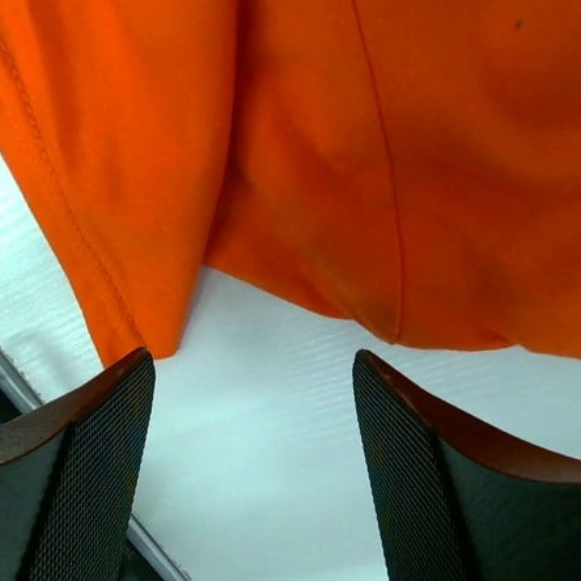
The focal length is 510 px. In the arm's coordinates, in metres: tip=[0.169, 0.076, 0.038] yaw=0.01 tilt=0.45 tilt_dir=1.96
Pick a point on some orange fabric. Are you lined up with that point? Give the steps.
Orange fabric: pixel (436, 166)
Going straight down, the gripper lands at: (268, 310)
Gap right in the picture ≈ 0.047 m
Gap up in the picture ≈ 0.055 m
Picture right, in the arm's axes = (cos(yaw), sin(yaw)) = (cos(0.01), sin(0.01)) = (1.000, 0.010)
Picture up, in the arm's axes = (-sin(yaw), cos(yaw)) = (-0.010, 1.000)
Move = gap right × picture right + gap up × picture up = 0.047 × (1.000, 0.010) + 0.055 × (-0.010, 1.000) = (0.046, 0.055) m
New position = tip + move = (0.169, 0.076) + (0.046, 0.055) = (0.215, 0.131) m
Distance to move = √(0.046² + 0.055²) = 0.072 m
Lined up (within 0.02 m)? 0.072 ≥ 0.02, so no
